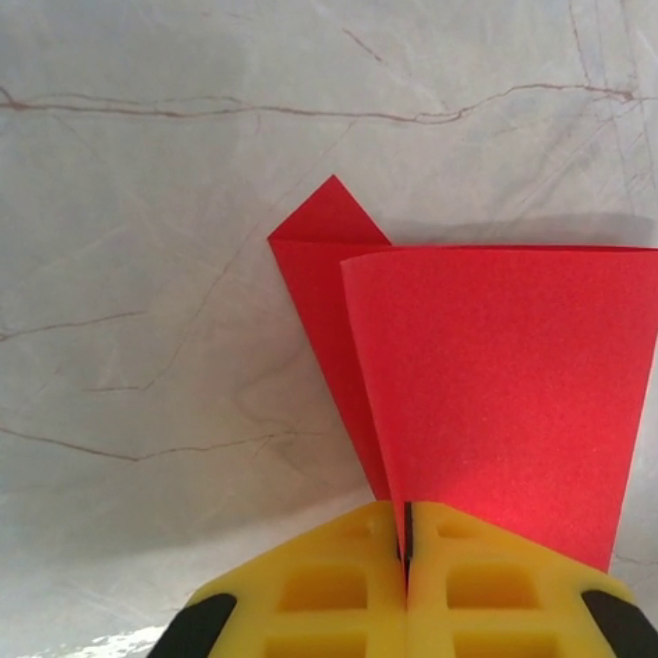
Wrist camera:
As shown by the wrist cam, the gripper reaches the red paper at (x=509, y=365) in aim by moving up.
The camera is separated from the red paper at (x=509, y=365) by 4 in.
